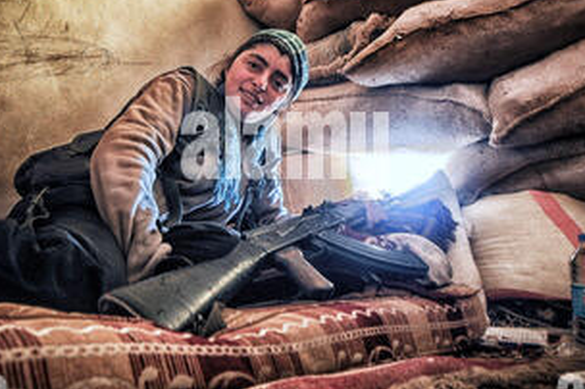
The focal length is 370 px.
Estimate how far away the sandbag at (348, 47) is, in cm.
155.0
